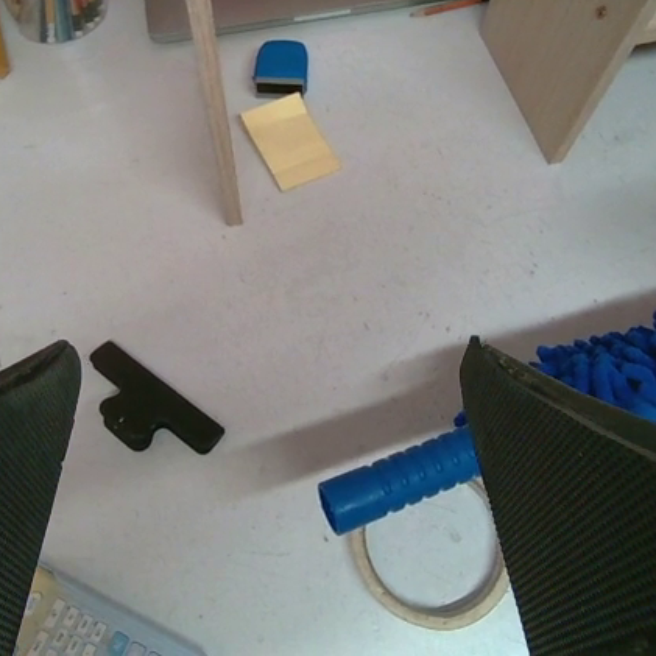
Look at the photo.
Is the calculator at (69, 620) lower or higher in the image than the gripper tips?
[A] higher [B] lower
[B] lower
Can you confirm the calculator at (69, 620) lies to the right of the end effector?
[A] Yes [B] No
[B] No
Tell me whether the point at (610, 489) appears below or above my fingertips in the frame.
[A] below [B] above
[A] below
